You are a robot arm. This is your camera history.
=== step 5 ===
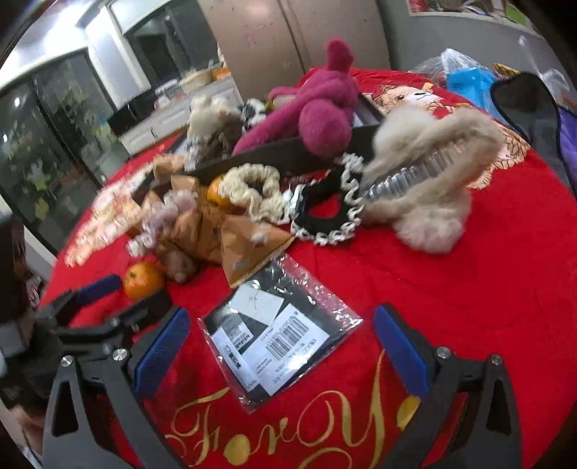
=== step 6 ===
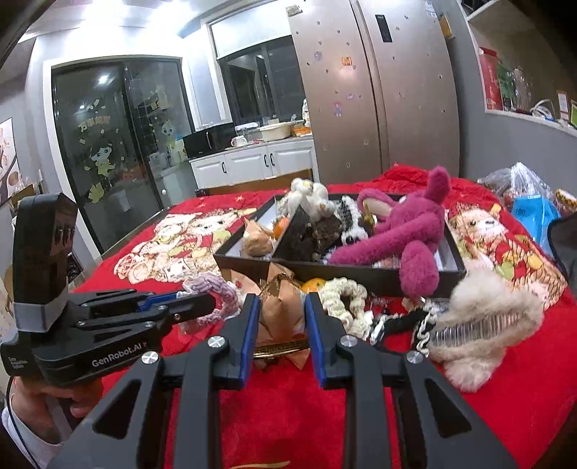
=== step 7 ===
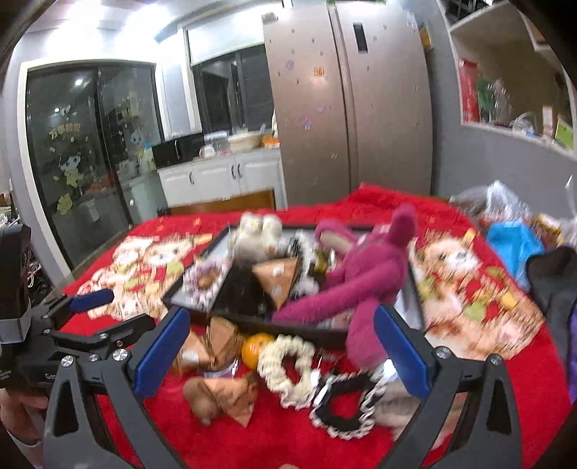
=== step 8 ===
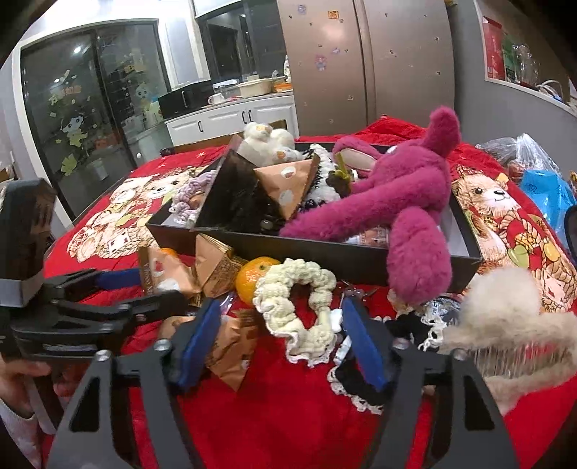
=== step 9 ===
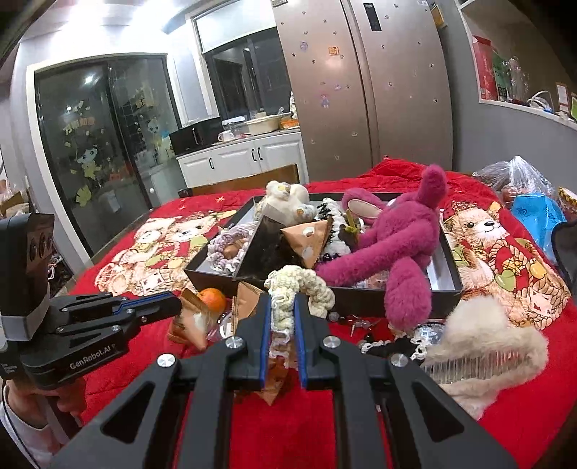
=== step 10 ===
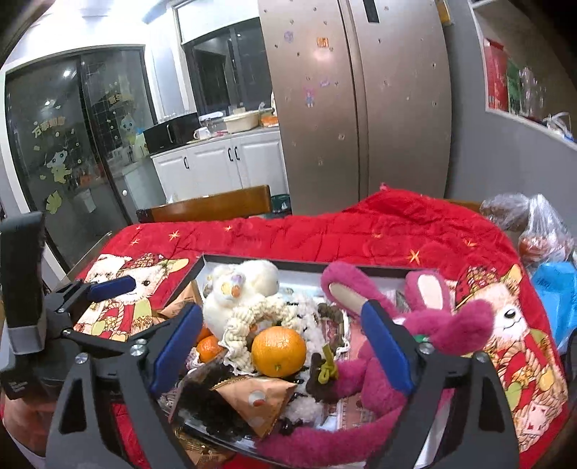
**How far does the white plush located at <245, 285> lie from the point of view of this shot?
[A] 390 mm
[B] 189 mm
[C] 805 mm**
B

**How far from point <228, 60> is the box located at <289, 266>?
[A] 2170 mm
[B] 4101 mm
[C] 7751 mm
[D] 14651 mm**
A

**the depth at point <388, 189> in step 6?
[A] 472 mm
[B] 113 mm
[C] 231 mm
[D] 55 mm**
A

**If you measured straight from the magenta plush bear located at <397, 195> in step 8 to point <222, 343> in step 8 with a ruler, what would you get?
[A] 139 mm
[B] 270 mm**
A

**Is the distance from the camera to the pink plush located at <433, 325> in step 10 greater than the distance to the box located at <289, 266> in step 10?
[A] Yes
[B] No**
B

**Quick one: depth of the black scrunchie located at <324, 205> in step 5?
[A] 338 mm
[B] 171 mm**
B

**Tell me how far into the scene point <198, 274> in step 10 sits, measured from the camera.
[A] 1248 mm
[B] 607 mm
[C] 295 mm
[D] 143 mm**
C

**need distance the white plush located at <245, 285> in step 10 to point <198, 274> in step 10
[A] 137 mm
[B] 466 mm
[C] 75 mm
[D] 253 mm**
A

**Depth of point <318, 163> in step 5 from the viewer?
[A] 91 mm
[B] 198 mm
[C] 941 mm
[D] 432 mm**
B

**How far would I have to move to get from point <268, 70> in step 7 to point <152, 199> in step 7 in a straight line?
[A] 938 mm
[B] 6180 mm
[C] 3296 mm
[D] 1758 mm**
D

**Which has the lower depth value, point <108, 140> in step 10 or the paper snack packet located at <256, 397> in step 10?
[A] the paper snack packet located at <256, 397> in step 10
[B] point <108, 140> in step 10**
A

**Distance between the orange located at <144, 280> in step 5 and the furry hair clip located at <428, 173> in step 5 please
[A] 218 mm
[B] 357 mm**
A

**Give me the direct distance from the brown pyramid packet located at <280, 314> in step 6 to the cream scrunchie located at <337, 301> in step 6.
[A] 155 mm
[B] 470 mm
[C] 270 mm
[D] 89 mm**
D

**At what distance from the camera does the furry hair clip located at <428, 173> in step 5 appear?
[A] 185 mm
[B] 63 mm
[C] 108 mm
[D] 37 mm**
C

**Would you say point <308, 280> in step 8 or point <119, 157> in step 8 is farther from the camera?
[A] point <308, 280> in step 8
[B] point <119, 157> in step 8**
B

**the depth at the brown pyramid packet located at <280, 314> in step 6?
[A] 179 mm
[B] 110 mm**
B

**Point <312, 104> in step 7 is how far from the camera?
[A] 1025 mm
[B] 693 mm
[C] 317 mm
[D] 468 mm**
A

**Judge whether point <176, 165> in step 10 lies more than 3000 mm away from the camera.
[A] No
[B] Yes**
A

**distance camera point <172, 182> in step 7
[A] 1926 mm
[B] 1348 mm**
A

